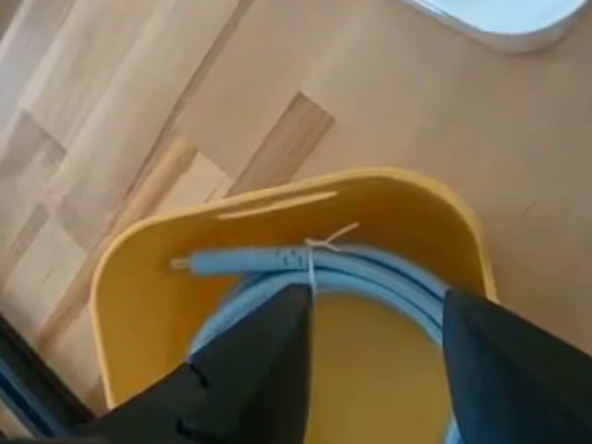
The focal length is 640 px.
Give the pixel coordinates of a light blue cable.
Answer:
(349,276)

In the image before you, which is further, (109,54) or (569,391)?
(109,54)

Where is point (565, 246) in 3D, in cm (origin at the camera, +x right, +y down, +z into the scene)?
(10.7, 1.0, 25.1)

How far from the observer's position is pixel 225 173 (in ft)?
0.994

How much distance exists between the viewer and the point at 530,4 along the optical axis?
0.243m

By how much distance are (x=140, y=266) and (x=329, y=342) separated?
9.1 cm

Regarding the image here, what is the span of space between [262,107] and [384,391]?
13.9 cm

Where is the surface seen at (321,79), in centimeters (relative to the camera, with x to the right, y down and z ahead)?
(1.2, -6.4, 28.3)

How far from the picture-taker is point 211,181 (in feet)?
1.004

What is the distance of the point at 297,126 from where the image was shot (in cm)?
28.8

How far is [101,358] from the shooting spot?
0.782 feet

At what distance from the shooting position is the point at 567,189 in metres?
0.250

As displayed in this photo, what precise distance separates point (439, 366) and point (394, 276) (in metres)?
0.051

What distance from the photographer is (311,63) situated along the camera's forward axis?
0.932ft

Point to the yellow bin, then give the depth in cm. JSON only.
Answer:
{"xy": [134, 276], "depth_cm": 24.5}

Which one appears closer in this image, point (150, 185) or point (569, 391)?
point (569, 391)

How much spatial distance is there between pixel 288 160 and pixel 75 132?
4.73 inches

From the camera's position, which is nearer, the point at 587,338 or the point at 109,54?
the point at 587,338

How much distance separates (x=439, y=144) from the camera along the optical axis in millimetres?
266
